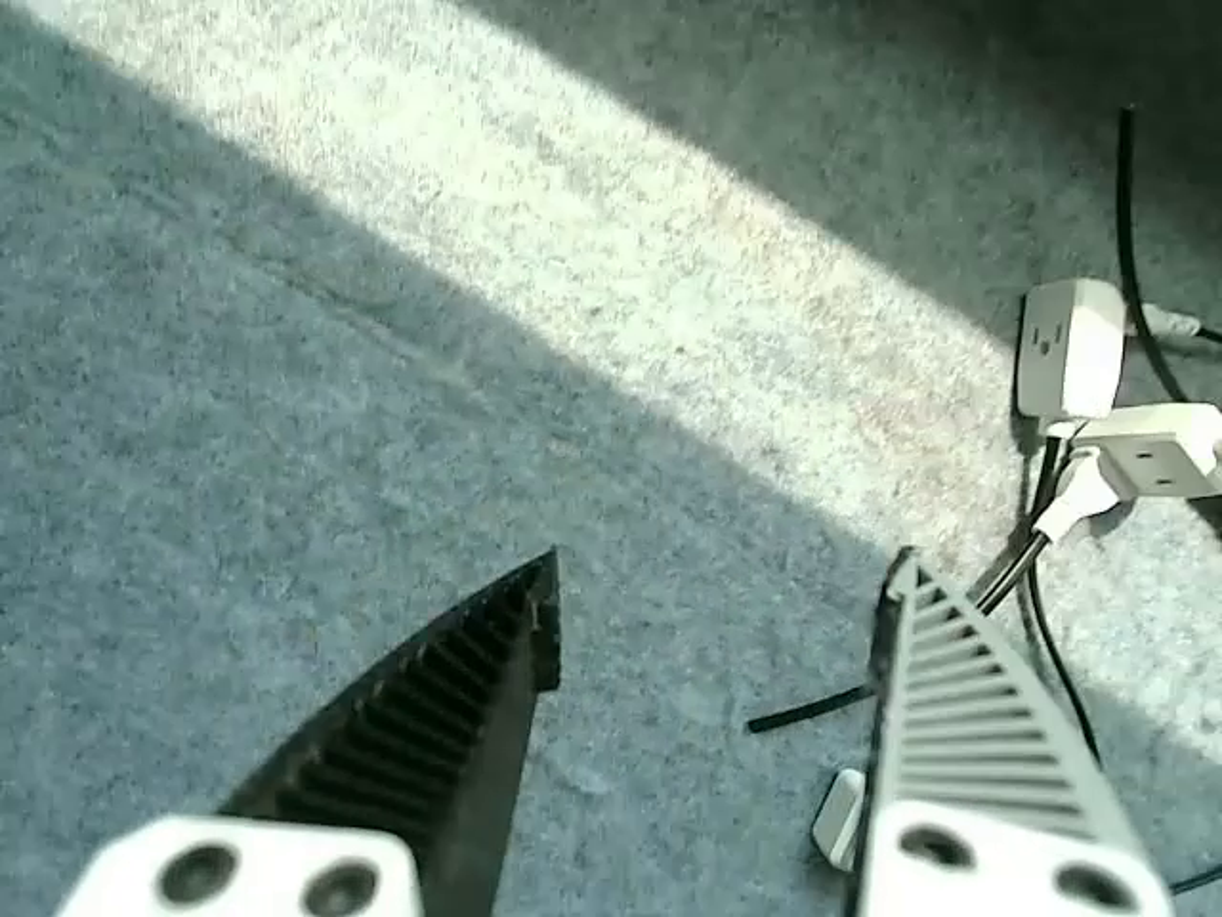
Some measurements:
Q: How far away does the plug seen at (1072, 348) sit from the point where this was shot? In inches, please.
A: I'd estimate 11.6 in.
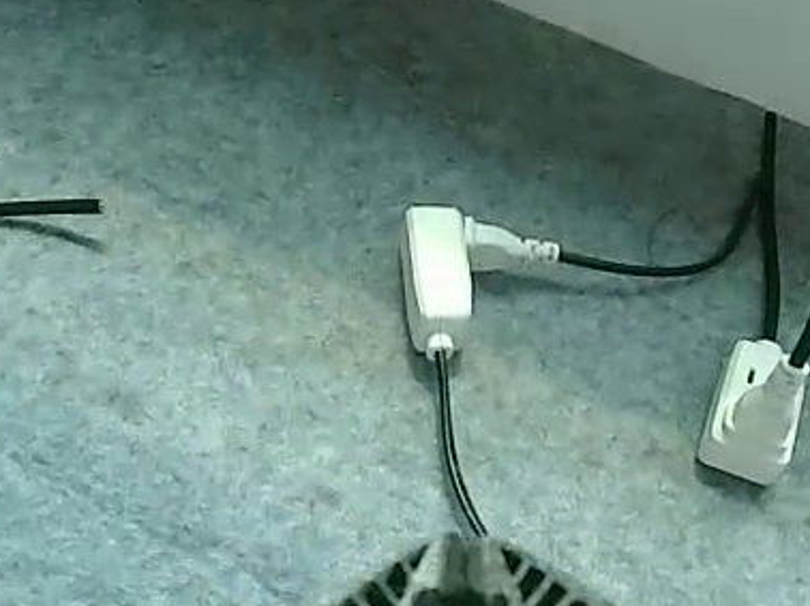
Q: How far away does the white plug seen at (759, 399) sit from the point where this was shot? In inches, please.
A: I'd estimate 13.2 in.
